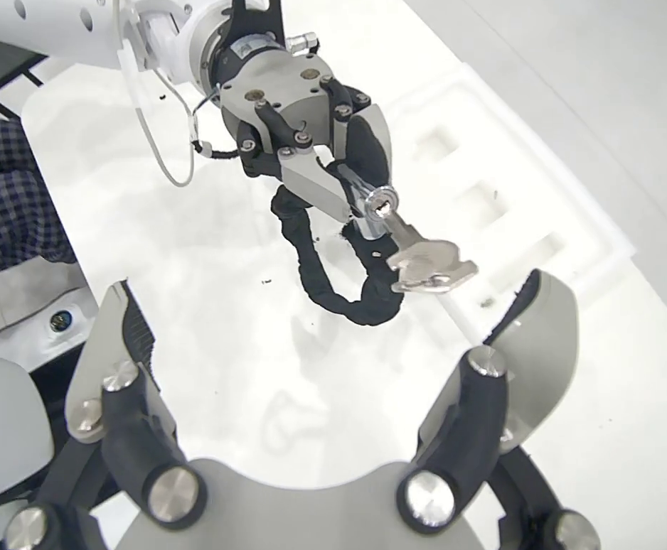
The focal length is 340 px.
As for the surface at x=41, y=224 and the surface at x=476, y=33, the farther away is the surface at x=476, y=33.
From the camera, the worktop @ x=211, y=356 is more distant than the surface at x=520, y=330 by 33.5 centimeters.
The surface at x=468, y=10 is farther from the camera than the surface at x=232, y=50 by 94.5 centimeters.
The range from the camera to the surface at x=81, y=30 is 24.4 centimeters.
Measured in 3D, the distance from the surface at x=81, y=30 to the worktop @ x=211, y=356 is 34.8 centimeters.
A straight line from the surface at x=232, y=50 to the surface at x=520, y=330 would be 24.3 centimeters long.
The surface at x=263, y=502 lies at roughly 5.8 centimeters from the camera.
